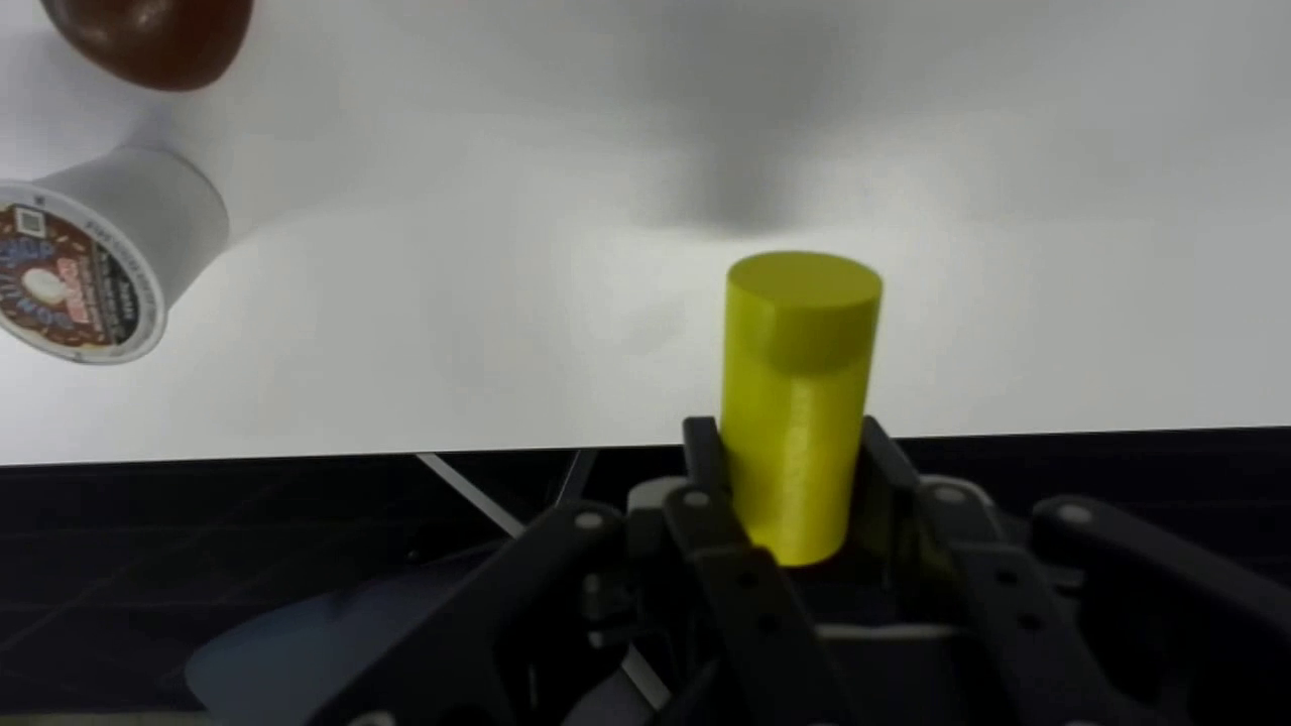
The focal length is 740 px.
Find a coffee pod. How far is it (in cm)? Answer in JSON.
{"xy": [114, 228], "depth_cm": 17.1}
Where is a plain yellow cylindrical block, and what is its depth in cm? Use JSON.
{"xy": [804, 295], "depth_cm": 12.7}
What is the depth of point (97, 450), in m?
0.267
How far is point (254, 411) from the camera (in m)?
0.262
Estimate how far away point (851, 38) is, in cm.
18.6
